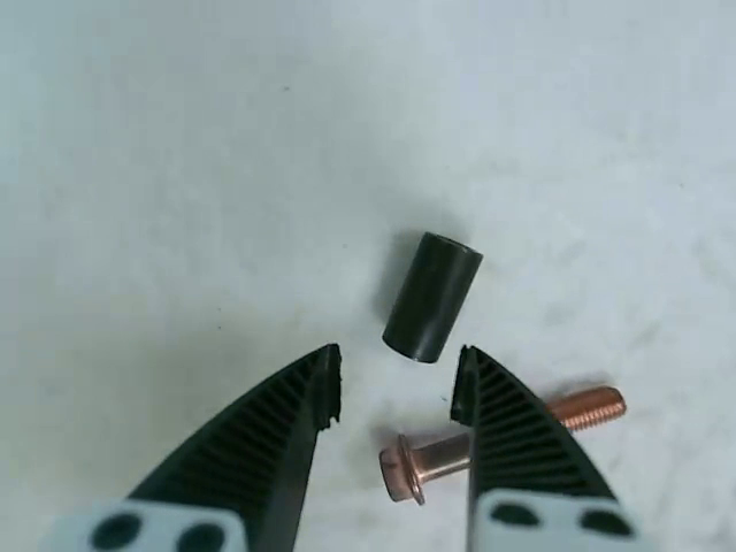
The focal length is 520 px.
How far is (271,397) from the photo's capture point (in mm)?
108

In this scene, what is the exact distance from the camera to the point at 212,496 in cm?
8.2

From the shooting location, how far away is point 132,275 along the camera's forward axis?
0.165 m

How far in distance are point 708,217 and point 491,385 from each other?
94 millimetres

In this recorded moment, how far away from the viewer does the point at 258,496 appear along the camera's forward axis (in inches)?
3.27

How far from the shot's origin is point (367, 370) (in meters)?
0.166

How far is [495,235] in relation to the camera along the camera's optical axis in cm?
15.8

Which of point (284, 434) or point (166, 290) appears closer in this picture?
point (284, 434)

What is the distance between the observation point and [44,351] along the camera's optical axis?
0.170 metres

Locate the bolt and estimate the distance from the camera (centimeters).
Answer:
[428,458], 15.6 centimeters

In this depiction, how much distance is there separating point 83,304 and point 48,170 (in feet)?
0.140

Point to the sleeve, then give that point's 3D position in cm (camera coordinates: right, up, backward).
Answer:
[432,296], at (1.5, -0.6, -14.5)

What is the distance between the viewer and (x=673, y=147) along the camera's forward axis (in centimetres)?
15.2

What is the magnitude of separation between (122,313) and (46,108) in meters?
0.066

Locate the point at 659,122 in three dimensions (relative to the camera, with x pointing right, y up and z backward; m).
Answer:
(0.081, 0.045, -0.151)

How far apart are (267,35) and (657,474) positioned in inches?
7.17

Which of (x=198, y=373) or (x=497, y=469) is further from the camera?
(x=198, y=373)

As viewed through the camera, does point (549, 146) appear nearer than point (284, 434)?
No

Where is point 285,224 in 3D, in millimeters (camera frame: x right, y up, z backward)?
(-29, 16, -160)
